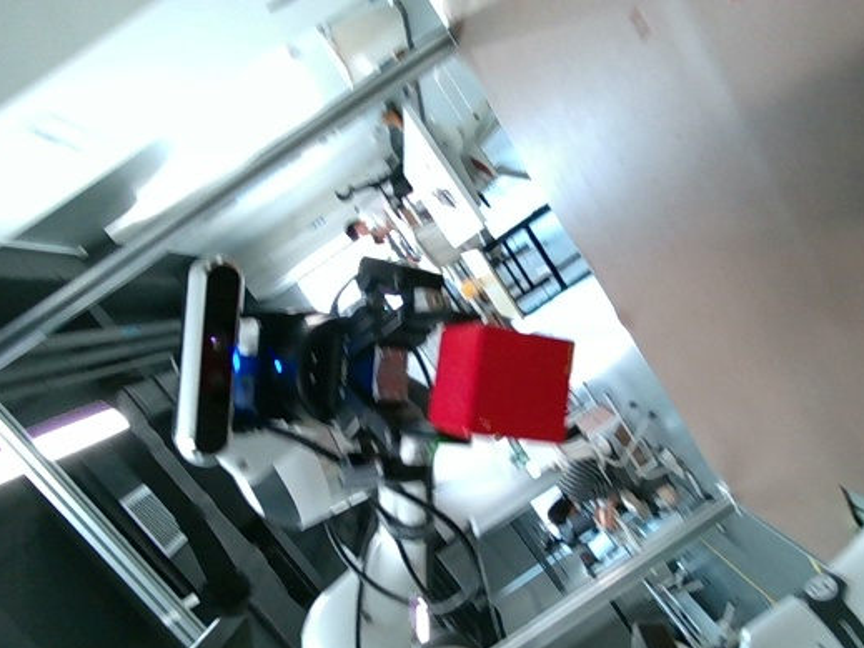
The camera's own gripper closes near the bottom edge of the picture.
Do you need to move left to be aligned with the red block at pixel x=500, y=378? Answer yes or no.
No.

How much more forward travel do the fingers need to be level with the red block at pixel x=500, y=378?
Roughly 0.159 m.

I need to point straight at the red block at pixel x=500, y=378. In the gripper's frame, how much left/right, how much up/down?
Right by 0.016 m, up by 0.053 m.

